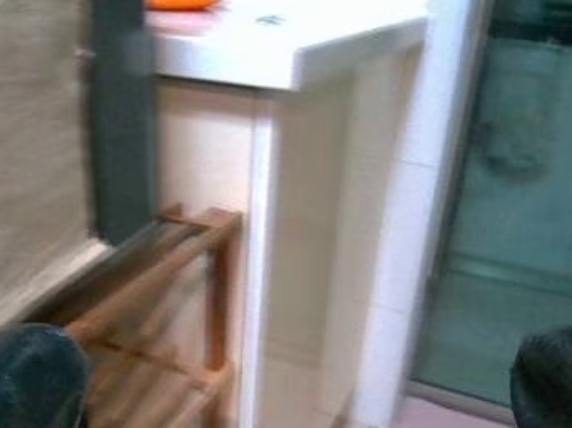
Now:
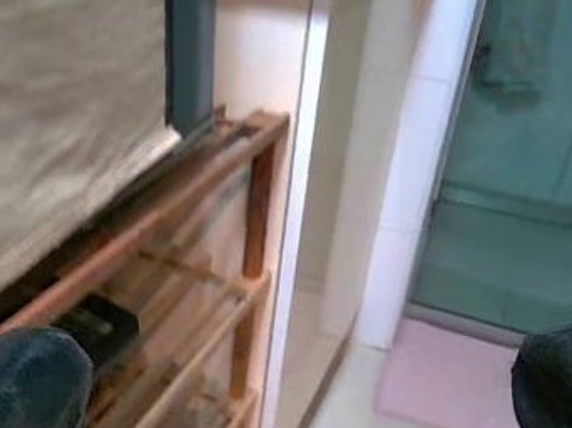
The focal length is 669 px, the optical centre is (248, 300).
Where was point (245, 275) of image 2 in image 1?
[206, 367]
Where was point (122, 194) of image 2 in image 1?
[38, 308]
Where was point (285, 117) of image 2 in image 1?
[236, 217]
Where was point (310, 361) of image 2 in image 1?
out of view
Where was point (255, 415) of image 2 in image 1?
out of view
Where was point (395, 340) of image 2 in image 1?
[394, 420]
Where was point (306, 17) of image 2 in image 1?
[252, 121]
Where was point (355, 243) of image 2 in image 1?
[342, 325]
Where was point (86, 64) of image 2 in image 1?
out of view
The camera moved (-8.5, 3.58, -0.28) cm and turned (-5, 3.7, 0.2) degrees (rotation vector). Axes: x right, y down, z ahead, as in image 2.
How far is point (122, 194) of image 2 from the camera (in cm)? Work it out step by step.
Same point in image 1: (38, 308)
Lens distortion: small
Corrected for the turn = (38, 308) rotated by (5, -3.7, -0.2) degrees = (-11, 250)
Shift in x = -11 − 122 = -133 px
Pixels from centre = -11 − 248 = -259 px
Depth = (focal length × move right − pixels from centre × move ahead) ÷ shift = (669 × (-8.5) − (-259) × (-0.28)) ÷ (-133) = (-5686.5 − 72.52) ÷ (-133) = -5759.02 ÷ (-133) = 43.3 cm
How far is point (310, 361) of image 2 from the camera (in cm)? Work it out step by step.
Same point in image 1: out of view, so can't triangulate
Depth ≈ 96.2 cm
